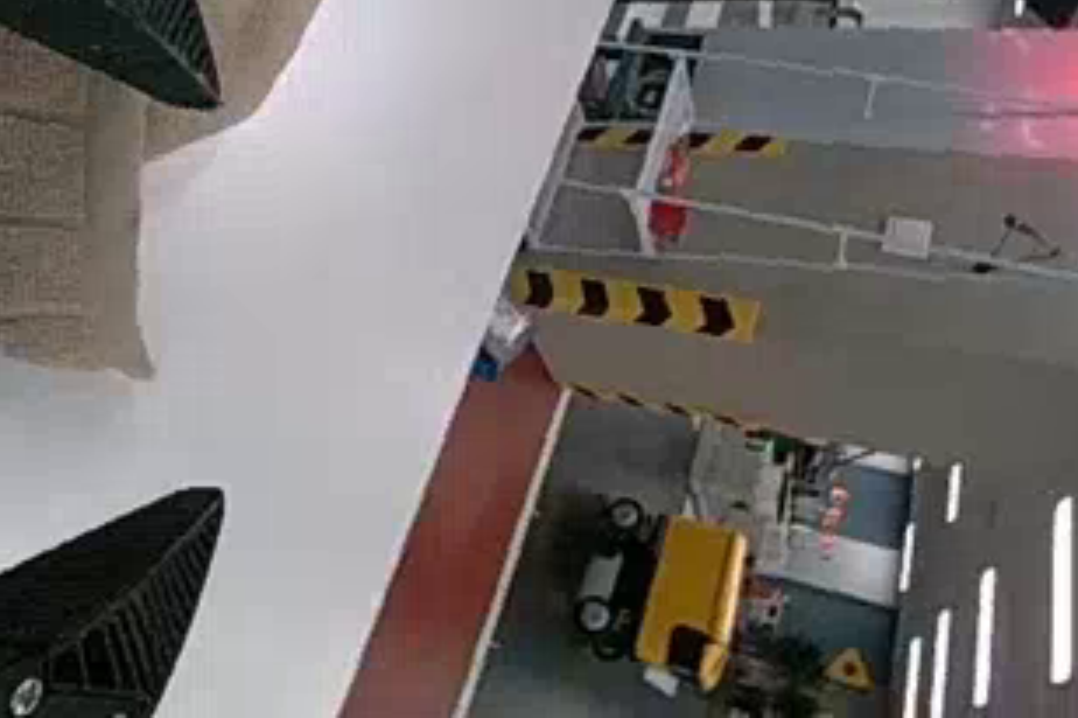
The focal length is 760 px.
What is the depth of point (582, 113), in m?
2.729
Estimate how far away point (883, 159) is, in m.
2.354
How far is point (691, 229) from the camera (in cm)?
242.2
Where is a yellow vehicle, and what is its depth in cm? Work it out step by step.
Pixel: (663, 576)
Opposite edges: (643, 660), (683, 519)
Size in pixels = √((683 − 643)² + (660 − 519)²) = 147 px
Physical size ≈ 70.9 cm
Depth = focal length × physical size ÷ size in pixels = 760 × 70.9 ÷ 147 = 366.6 cm
